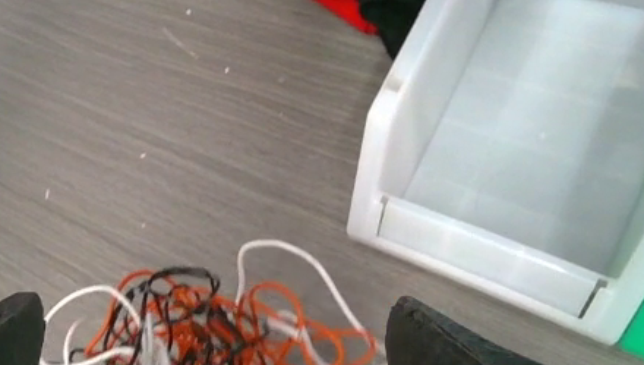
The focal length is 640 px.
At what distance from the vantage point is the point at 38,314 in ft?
0.45

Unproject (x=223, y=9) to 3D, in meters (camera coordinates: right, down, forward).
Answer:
(-0.064, -0.110, 0.410)

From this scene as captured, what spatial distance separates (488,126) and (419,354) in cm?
23.4

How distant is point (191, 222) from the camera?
359 millimetres

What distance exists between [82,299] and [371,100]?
202 millimetres

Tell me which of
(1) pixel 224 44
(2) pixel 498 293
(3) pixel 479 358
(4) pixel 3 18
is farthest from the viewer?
(4) pixel 3 18

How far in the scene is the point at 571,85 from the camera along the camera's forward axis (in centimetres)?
34.4

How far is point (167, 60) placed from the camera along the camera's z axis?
405 millimetres

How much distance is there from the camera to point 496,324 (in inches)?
12.13

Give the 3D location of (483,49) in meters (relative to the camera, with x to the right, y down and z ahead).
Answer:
(0.084, -0.070, 0.360)

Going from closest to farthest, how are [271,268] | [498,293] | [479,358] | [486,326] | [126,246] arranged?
[479,358], [498,293], [486,326], [271,268], [126,246]

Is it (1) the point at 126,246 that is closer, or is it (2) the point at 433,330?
(2) the point at 433,330

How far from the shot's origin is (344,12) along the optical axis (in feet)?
1.24

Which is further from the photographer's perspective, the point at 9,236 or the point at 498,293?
the point at 9,236

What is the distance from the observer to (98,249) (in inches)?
14.32

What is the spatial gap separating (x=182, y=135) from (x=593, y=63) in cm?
22.4

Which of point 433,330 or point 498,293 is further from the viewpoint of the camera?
point 498,293

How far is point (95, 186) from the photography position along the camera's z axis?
380 mm

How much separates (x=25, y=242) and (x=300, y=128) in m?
0.19

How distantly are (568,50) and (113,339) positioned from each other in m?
0.28

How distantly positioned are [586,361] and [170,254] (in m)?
0.21

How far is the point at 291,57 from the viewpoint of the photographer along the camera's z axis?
1.265ft

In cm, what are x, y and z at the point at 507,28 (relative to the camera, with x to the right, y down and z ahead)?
(9.6, -8.1, 36.2)
